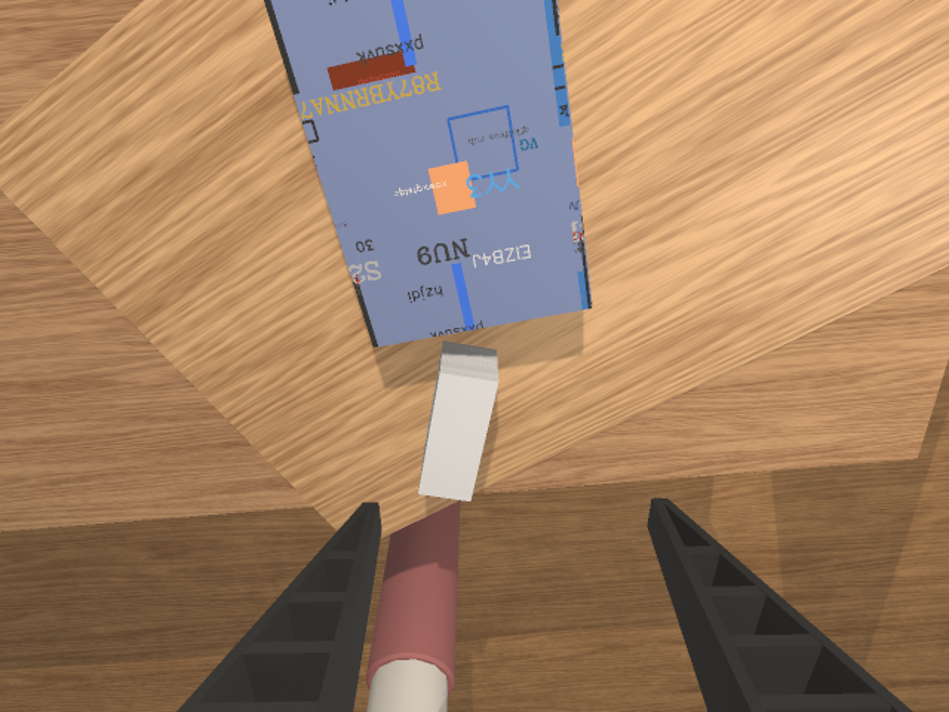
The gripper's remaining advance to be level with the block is 9 inches.
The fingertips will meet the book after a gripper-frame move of 1 inch to the left, 2 inches up and 9 inches forward.
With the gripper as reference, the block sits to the left.
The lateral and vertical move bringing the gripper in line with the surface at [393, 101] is 2 inches to the left and 3 inches up.
